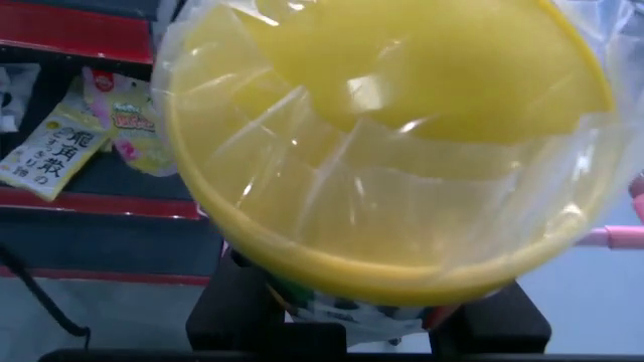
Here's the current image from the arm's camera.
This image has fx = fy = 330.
The spot at x=143, y=174 is at a depth of 68.5 cm.
The distance from the camera to the spot at x=83, y=177 is 66.0 cm.
The camera's distance to the spot at x=19, y=326 comes out to 92.0 cm.
